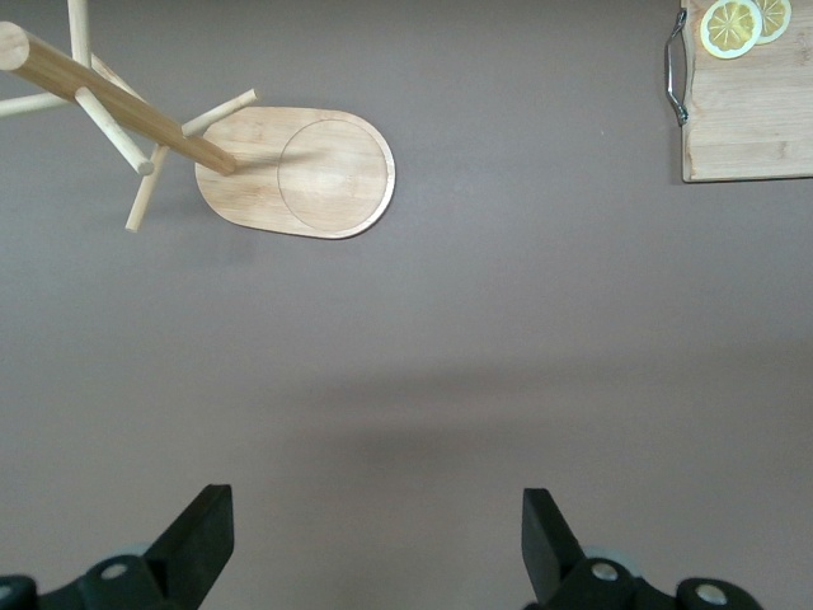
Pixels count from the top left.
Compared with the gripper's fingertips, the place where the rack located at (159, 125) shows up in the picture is higher.
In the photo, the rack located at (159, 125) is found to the left of the gripper.
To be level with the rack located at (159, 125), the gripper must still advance 23 centimeters.
